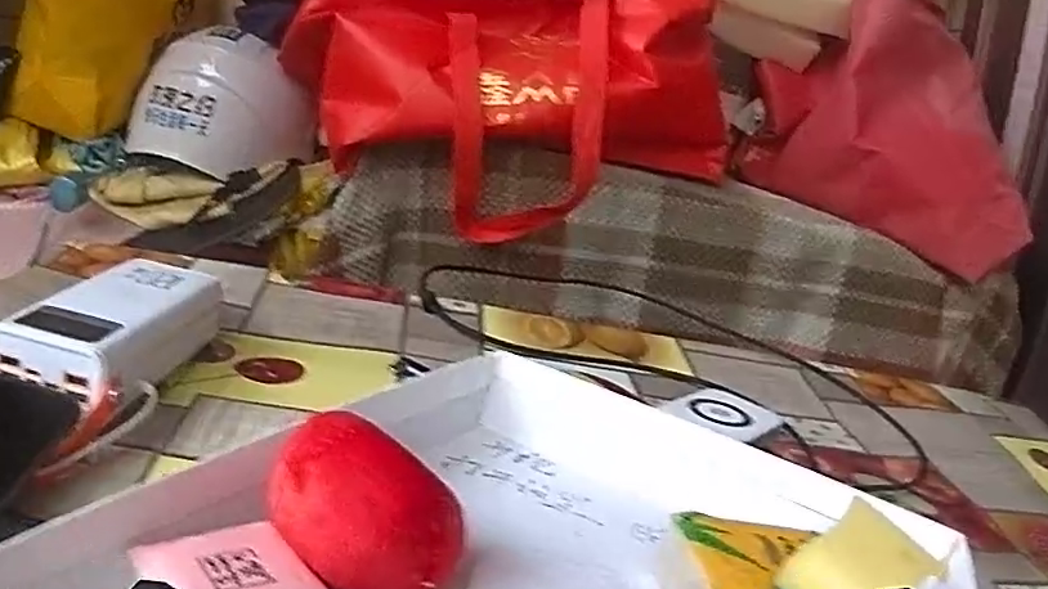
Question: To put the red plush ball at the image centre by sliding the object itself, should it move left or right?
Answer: right

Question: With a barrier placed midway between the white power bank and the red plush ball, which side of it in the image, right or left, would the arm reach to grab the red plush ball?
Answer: right

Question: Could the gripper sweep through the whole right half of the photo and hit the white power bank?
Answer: no

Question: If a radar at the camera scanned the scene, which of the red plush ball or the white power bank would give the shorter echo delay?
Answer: the red plush ball

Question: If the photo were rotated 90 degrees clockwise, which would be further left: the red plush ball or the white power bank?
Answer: the red plush ball

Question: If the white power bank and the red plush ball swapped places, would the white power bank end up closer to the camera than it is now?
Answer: yes

